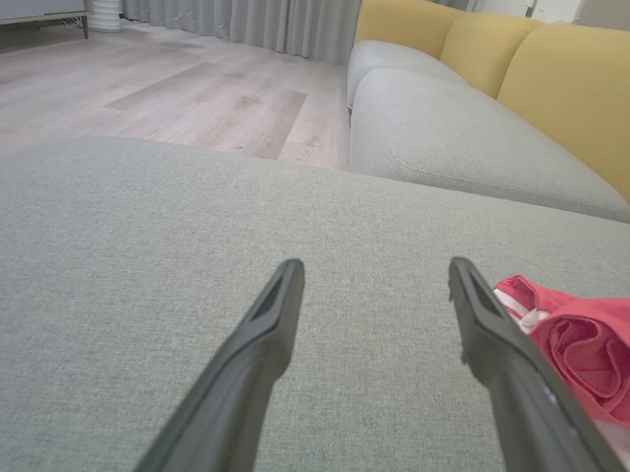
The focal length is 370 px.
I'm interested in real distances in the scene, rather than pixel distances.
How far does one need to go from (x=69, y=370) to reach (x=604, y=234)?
0.55m

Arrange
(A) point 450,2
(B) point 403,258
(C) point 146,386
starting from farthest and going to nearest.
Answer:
(A) point 450,2
(B) point 403,258
(C) point 146,386

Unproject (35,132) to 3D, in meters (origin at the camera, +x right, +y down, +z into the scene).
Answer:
(-0.903, -0.337, 1.311)

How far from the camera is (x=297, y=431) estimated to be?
18.9cm

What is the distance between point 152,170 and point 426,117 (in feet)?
2.10

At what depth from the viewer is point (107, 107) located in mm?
1585

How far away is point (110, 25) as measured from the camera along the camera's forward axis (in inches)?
112.73

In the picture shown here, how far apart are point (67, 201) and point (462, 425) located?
35.0cm

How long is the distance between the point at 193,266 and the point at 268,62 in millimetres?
3014

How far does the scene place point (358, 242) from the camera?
322 millimetres

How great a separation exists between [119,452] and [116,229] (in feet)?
0.58

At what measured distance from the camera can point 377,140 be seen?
0.79m

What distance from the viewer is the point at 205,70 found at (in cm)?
236.8

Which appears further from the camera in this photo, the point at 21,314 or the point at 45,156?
the point at 45,156

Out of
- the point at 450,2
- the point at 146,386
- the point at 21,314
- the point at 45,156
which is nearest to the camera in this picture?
the point at 146,386

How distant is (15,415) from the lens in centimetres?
18.8

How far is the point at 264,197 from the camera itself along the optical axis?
37.3 centimetres

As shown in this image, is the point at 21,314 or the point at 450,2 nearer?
the point at 21,314

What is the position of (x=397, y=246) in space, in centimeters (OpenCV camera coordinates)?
(7.4, 1.0, 32.2)

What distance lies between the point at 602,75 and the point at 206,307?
115.6 centimetres

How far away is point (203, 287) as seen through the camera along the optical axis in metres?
0.26

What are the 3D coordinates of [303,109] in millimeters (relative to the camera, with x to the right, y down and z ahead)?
(-58, -684, 2006)

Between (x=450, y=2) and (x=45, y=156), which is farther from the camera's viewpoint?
(x=450, y=2)
